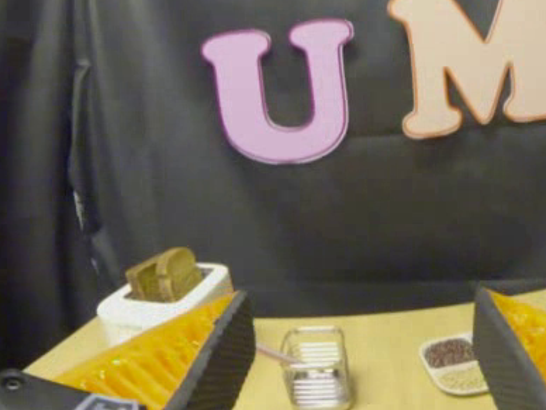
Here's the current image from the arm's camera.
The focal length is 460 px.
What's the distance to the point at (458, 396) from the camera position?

0.50 meters.

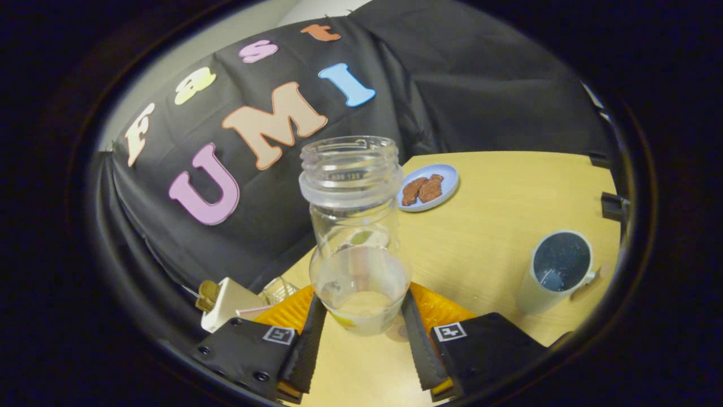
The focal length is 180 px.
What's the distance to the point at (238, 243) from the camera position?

0.60 meters.

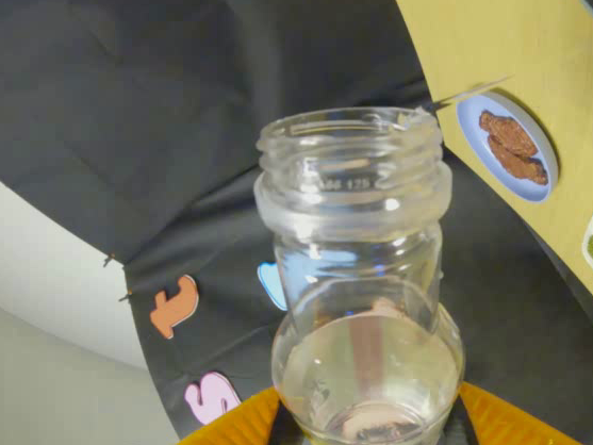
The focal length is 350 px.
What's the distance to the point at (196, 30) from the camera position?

0.64 meters.

